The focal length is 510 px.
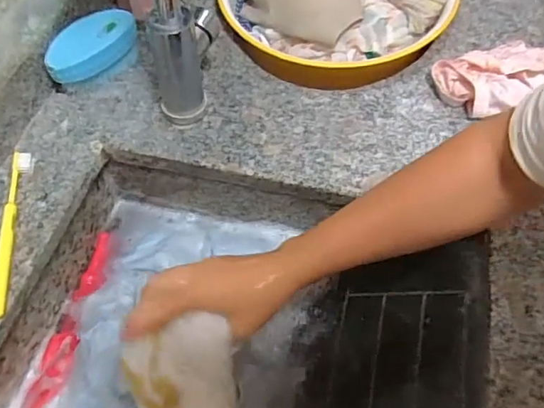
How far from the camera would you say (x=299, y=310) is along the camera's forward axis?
1.753 feet

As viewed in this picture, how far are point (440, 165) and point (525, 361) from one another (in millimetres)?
170

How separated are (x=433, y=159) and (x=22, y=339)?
0.412m

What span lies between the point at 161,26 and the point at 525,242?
387mm

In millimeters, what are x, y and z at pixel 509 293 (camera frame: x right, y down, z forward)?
(204, 77, 438)

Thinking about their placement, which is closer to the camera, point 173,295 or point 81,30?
point 173,295

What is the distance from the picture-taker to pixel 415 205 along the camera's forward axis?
1.325 feet

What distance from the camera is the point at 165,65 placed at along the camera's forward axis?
49.3 cm

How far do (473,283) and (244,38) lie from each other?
376 mm

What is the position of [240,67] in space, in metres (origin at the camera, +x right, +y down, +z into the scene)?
(-0.038, -0.163, 0.602)

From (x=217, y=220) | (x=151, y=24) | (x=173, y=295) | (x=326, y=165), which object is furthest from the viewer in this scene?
(x=217, y=220)

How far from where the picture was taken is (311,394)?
0.487m

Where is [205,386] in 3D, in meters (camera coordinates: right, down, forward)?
(-0.055, 0.152, 0.422)

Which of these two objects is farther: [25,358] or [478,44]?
[478,44]

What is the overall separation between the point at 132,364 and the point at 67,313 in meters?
0.165

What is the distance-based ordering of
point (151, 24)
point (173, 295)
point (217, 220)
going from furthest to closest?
point (217, 220) → point (151, 24) → point (173, 295)

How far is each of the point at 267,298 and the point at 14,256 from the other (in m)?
0.233

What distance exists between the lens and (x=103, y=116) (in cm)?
55.8

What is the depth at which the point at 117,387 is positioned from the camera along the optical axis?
18.04 inches

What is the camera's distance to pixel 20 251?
17.92 inches

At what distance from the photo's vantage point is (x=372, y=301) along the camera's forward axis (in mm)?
518

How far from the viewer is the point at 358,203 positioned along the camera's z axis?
1.407 ft
